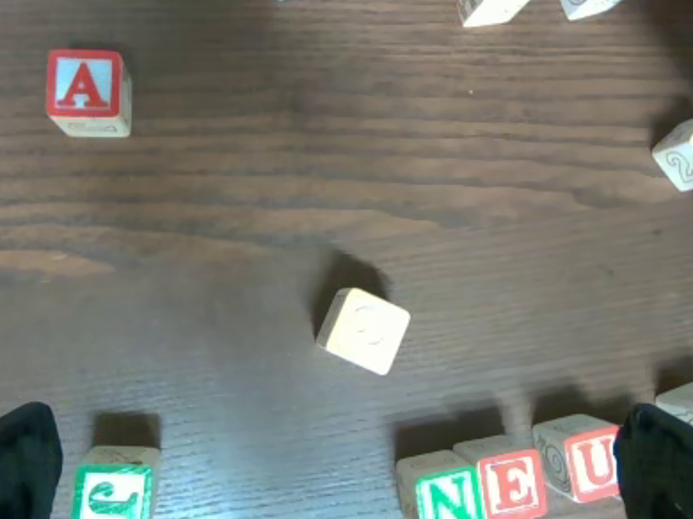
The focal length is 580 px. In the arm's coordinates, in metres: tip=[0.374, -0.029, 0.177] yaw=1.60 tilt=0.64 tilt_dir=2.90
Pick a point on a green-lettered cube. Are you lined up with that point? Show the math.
Green-lettered cube: at (438, 480)
Where the gripper would land if lowered straight down: (254, 362)
Gap right in the image ≈ 0.081 m
Gap up in the image ≈ -0.049 m
Image right, in the arm's axes = (cos(yaw), sin(yaw)) = (cos(1.60), sin(1.60)) = (-0.029, 1.000)
Image up, in the arm's axes = (-sin(yaw), cos(yaw)) = (-1.000, -0.029)
Move = gap right × image right + gap up × image up = 0.081 × (-0.029, 1.000) + (-0.049) × (-1.000, -0.029) = (0.047, 0.082) m
Goal = tip + move = (0.374, -0.029) + (0.047, 0.082) = (0.421, 0.053) m
Length of the move = √(0.047² + 0.082²) = 0.095 m
Lined up (within 0.02 m)? 0.095 ≥ 0.02, so no
